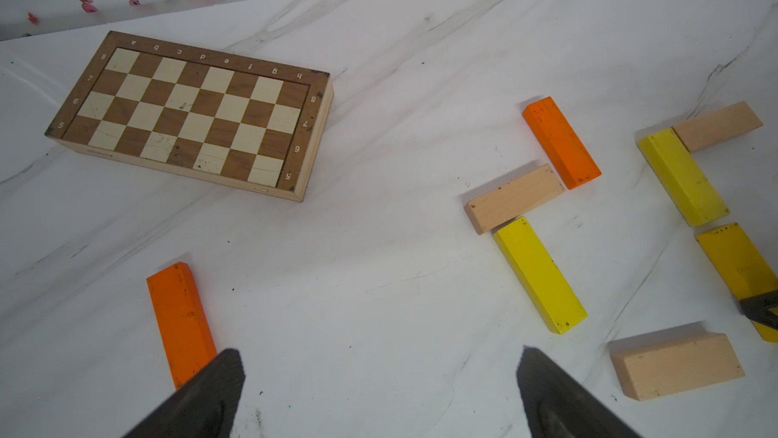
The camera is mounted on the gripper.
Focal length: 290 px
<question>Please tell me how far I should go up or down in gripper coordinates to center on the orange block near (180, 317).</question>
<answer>You'd move 4 inches down.</answer>
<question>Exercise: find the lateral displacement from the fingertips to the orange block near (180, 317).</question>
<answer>Just about 6 inches left.</answer>
